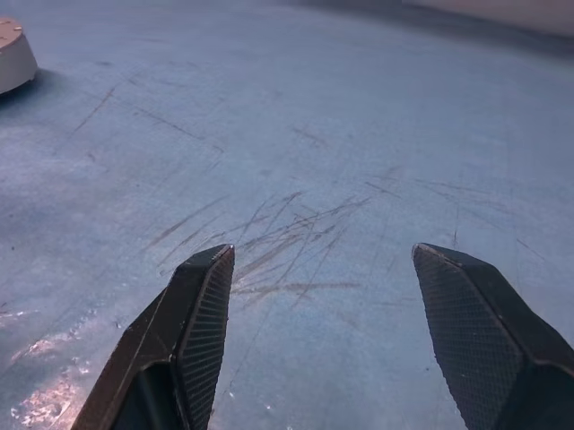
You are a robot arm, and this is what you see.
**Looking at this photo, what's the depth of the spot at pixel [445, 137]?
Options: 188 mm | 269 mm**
269 mm

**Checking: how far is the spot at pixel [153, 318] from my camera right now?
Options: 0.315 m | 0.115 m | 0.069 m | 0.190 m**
0.069 m

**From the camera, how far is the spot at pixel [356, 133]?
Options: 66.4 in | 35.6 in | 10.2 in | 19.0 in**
10.2 in

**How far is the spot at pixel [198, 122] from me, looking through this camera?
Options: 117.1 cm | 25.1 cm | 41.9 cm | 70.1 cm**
25.1 cm

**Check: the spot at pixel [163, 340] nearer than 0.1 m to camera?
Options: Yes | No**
Yes

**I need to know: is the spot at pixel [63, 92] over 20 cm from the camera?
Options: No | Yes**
Yes

